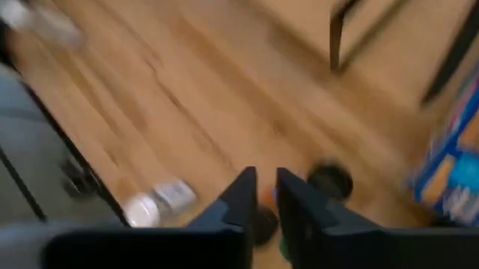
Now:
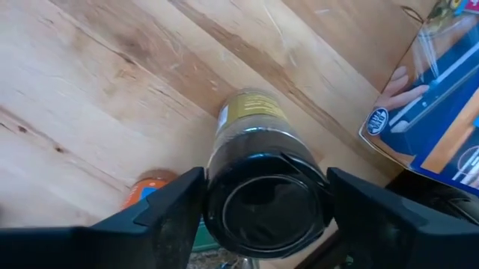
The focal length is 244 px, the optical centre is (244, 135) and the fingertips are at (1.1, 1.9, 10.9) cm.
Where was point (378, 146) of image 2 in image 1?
[413, 194]
